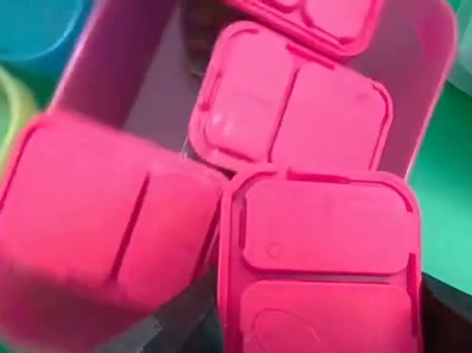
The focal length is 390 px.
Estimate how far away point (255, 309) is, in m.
0.079
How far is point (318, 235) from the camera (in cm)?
8.3
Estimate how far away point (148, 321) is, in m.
0.071
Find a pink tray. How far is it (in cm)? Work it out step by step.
Position in the image: (319, 266)
Opposite edges: (218, 297), (419, 297)
Size in pixels = 419 − 218 = 201 px
Actual size ≈ 4.4 cm
Distance = focal length × actual size / size in pixels = 390 × 4.4 / 201 = 8.5 cm
